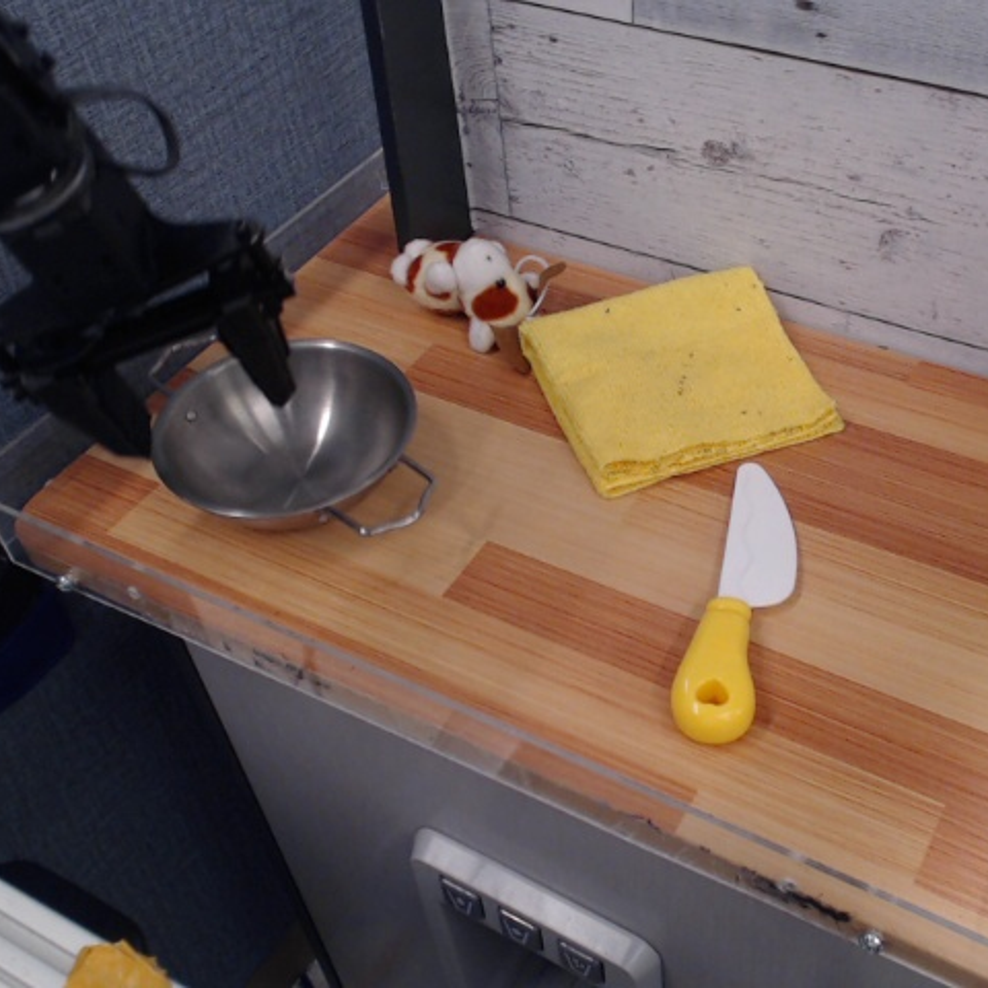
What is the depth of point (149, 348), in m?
0.417
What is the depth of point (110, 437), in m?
0.431
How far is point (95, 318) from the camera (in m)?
0.392
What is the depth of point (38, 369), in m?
0.405
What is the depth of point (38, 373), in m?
0.405
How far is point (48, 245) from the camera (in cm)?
36.8
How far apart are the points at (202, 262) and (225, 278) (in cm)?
1.1
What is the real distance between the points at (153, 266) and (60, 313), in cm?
3.2
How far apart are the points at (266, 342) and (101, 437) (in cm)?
6.9
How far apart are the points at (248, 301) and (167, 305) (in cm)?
3.2
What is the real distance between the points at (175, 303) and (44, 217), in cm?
6.7
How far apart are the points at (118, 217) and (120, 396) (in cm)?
7.9
